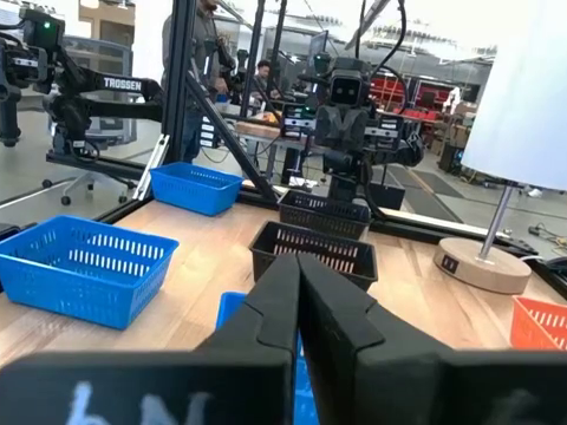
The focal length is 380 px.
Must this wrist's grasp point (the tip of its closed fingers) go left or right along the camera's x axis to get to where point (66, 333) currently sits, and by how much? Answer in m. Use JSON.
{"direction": "left", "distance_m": 0.203}

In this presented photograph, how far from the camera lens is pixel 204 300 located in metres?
0.432

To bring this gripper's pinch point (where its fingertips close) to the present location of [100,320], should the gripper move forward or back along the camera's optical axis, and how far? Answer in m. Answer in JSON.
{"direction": "forward", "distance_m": 0.242}

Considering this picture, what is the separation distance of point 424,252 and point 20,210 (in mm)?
2425

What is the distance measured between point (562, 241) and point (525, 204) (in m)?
0.972

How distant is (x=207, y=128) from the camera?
0.865 metres

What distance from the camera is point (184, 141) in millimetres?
802

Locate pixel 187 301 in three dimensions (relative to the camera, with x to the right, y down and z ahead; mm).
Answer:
(-109, 100, 422)

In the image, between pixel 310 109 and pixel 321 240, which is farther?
pixel 310 109

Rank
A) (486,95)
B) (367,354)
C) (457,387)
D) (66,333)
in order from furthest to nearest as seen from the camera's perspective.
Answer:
(486,95), (66,333), (367,354), (457,387)

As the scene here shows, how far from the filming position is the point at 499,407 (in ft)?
0.118

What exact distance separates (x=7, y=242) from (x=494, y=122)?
2.130ft

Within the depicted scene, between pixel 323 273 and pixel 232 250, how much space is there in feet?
1.616

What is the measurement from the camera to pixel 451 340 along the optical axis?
0.458 m

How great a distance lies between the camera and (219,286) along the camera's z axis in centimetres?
46.9

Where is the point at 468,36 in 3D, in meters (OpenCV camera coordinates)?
(1.662, -1.593, 3.485)

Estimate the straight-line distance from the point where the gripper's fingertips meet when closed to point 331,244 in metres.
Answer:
0.460

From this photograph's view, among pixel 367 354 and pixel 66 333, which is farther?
pixel 66 333

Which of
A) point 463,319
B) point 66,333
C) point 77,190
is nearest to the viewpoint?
point 66,333

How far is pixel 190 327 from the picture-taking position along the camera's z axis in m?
0.380

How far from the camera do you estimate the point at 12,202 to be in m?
2.340

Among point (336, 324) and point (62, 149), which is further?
point (62, 149)

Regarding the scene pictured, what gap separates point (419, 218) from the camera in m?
0.859

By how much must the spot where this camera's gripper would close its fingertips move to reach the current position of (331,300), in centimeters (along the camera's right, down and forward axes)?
(0.5, 0.0, -3.1)

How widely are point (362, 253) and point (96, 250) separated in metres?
0.356

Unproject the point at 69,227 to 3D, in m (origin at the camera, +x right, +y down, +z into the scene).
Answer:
(-0.256, 0.018, 0.439)

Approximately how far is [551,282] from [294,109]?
1.748ft
